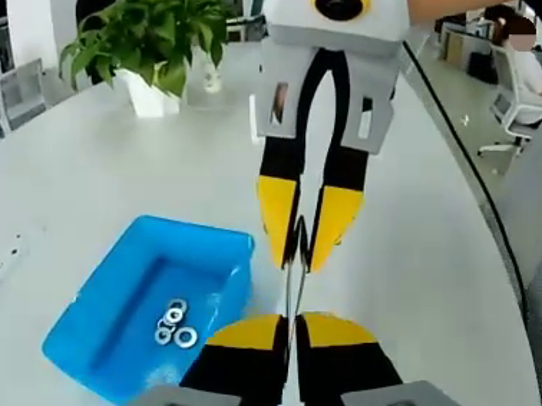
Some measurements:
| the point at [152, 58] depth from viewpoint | 49.6 cm. |
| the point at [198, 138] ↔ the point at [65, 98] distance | 255.1 cm. |
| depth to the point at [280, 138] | 15.7 cm. |
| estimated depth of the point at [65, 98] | 218.2 cm. |
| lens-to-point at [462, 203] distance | 34.5 cm. |
